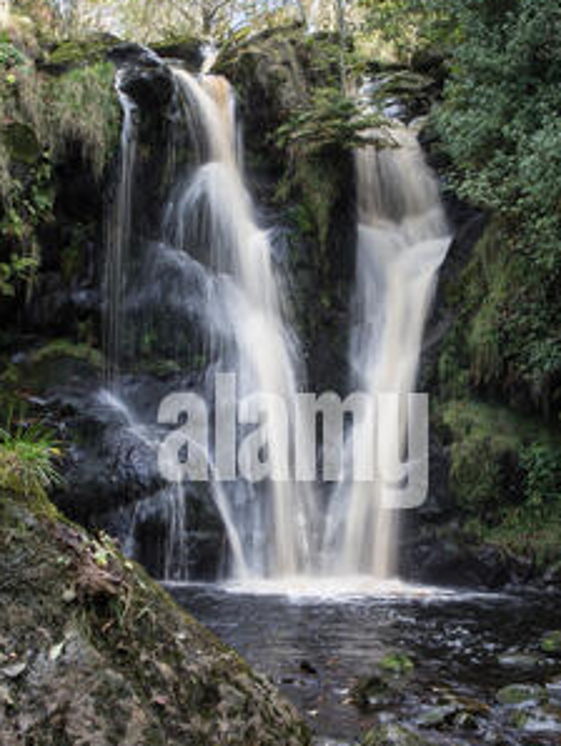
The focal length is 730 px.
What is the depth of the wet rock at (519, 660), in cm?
633.6
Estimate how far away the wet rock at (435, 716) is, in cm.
478.9
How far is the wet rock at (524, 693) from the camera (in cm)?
529.1
